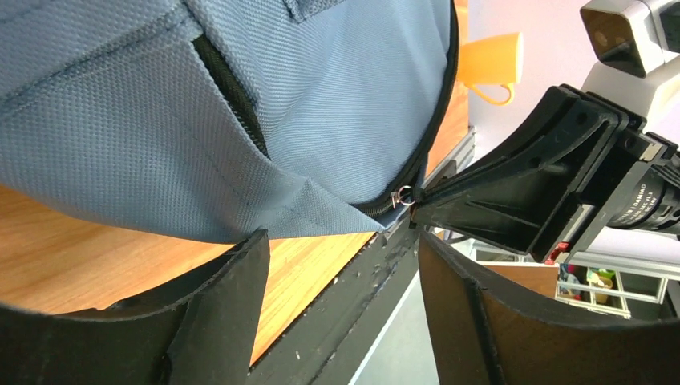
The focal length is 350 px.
Q1. Tell me if the spot at pixel <100, 110> is beyond 3.6 cm from the camera. (Y/N)
A1. Y

Q2. How far is the spot at pixel <511, 334> from where the picture was taken (cm)?
A2. I'd say 6.6 cm.

Q3. Which is nearer to the camera, would you say: the spot at pixel <136, 143> or the spot at pixel <277, 214>?
A3. The spot at pixel <136, 143>, I think.

Q4. In the actual world, the spot at pixel <248, 304> is how far from the spot at pixel <663, 201> (cm)?
A4. roughly 24.6 cm

Q5. Guess how far the spot at pixel <663, 201> is from the lens. Give it in cm.
A5. Maybe 20.9 cm.

Q6. Tell me whether the spot at pixel <248, 304> is closer to the camera than the spot at pixel <553, 174>. (Y/N)
A6. Y

Q7. what's the real distance the spot at pixel <277, 214> to the spot at pixel <553, 174>
Give it in cm.
A7. They're about 16.5 cm apart.

